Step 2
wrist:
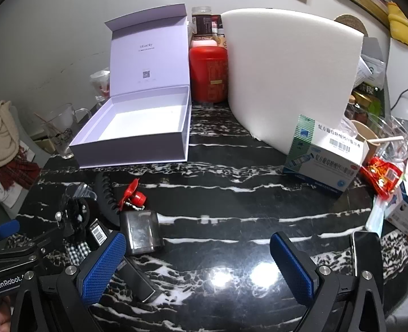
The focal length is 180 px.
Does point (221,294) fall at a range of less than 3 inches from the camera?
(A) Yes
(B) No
B
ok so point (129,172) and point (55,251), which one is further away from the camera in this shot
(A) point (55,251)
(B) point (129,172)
B
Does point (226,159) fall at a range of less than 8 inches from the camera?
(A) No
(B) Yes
A
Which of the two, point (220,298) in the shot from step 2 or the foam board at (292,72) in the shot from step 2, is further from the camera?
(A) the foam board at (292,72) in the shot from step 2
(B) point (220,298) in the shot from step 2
A
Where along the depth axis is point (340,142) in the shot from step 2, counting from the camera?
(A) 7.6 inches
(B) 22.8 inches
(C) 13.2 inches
A
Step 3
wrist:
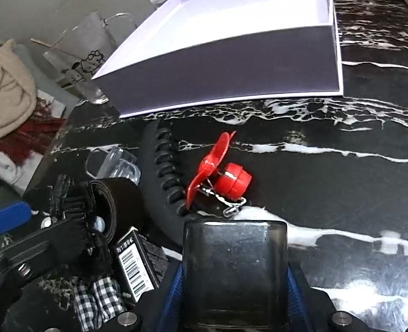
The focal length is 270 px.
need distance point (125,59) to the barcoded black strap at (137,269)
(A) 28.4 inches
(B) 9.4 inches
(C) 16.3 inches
B
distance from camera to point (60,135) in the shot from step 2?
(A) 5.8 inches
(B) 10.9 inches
B
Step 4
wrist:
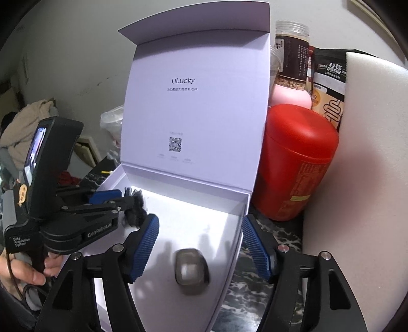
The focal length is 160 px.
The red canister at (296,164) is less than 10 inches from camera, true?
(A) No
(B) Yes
B
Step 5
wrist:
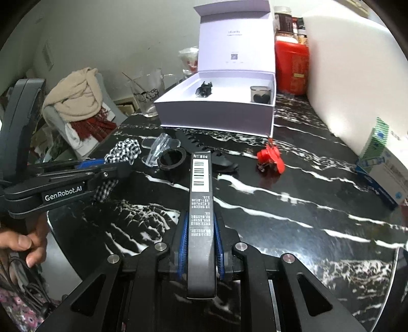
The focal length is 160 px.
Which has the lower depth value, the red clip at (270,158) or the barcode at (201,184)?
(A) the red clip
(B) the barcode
B
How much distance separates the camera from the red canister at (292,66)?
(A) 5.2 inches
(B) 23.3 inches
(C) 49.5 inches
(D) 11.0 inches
D
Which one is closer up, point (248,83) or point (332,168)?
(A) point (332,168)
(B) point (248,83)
A
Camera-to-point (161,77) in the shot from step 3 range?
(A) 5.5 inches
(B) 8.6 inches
B
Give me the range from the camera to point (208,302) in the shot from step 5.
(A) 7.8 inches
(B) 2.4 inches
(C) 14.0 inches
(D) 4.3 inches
D
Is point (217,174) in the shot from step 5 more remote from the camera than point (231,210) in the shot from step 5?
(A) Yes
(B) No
A
